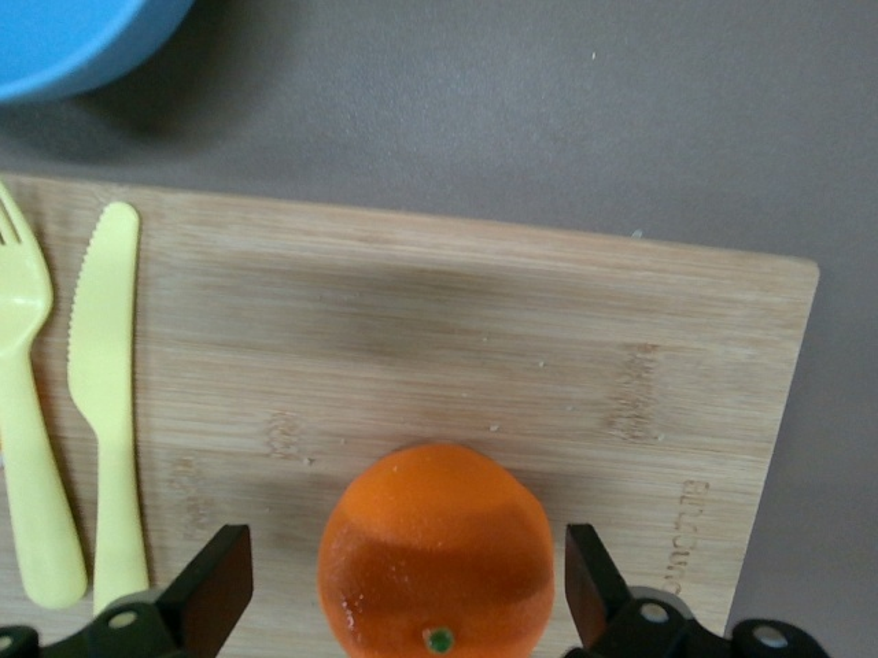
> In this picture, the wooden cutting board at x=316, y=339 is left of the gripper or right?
Left
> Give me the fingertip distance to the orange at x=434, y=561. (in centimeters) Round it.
2 centimeters
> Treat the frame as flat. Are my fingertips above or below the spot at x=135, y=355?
Below
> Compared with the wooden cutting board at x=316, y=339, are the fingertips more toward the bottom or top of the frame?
Bottom
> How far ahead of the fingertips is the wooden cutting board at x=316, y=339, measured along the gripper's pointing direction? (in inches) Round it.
1 inch
